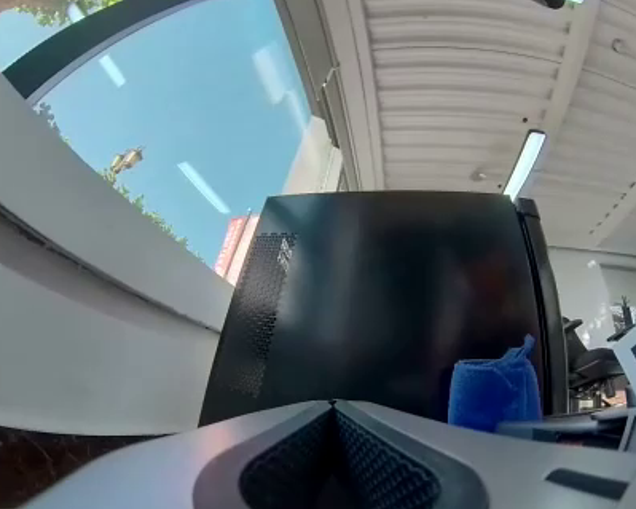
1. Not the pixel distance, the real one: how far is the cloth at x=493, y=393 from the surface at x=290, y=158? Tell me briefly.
Somewhere around 180 cm.
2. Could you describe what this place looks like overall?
The view looks up from a low angle inside a room with a white ribbed ceiling and a lit tube light. A large dark box-like object with a perforated strip stands in the middle, with a blue cloth in front of it. On the left, a big window shows blue sky, some tree leaves and part of a building.
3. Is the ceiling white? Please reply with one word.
Yes
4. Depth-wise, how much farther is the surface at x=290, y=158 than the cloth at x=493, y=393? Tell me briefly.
Close to 158 cm.
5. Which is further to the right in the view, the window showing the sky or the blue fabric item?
The blue fabric item.
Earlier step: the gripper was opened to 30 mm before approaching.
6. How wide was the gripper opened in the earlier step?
The gripper was opened to 30 mm.
